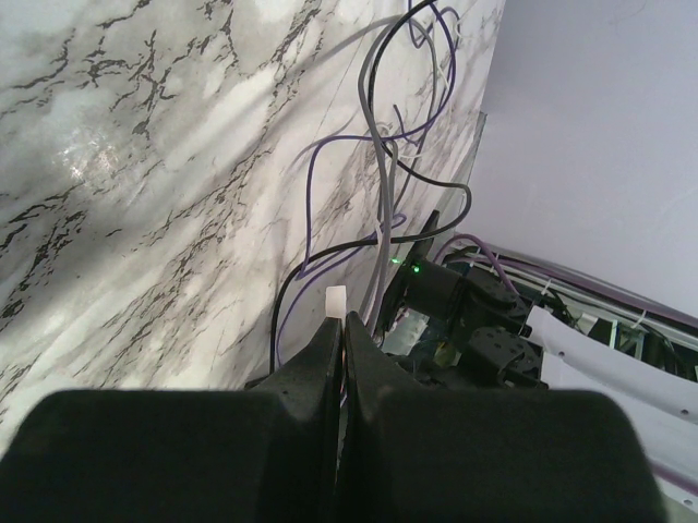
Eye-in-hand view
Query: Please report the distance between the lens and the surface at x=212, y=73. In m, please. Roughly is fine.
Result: 0.13 m.
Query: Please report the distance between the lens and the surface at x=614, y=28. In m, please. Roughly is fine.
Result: 0.50 m.
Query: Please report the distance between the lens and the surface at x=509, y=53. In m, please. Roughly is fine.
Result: 0.57 m.
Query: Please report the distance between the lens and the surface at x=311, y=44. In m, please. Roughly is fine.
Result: 0.17 m.
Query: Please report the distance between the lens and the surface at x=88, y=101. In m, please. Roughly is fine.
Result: 0.10 m.
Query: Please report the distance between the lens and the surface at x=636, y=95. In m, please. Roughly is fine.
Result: 0.54 m.
